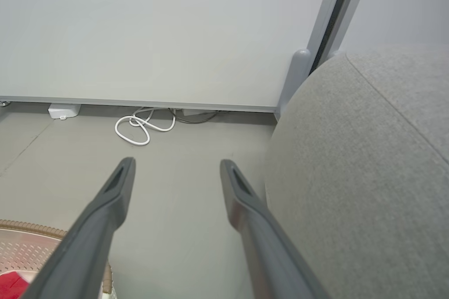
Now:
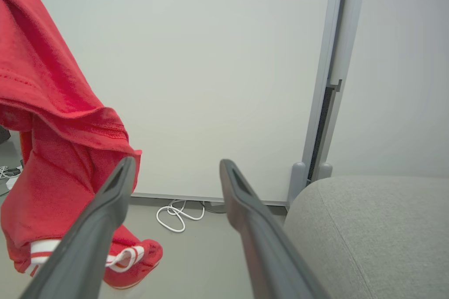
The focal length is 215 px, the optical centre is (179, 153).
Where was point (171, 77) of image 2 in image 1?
out of view
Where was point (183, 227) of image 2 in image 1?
[147, 139]
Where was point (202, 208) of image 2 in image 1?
[172, 118]
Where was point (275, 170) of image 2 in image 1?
[269, 62]
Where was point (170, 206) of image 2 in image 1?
[133, 116]
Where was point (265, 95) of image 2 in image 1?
out of view
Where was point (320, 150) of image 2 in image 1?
[335, 31]
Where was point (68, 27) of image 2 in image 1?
out of view
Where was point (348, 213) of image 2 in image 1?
[416, 84]
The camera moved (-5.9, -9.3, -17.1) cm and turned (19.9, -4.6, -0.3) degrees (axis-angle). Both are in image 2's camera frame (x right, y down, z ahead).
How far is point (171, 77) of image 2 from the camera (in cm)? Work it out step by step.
Same point in image 1: out of view, so can't triangulate
Estimated depth ~ 66.3 cm
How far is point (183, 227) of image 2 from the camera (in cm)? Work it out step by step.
Same point in image 1: (147, 139)
Lens distortion: small
With the camera's turn undone = (147, 139) rotated by (-19.9, 4.6, 0.3) degrees = (164, 215)
Parallax in x = 164 - 183 = -19 px
Pixels from centre = 164 - 179 = -15 px
Depth = (focal length * move right - pixels from centre * move ahead) / parallax = (215 * (-5.9) - (-15) * (-17.1)) / (-19) = (-1268.5 - 256.5) / (-19) = -1525 / (-19) = 80.3 cm
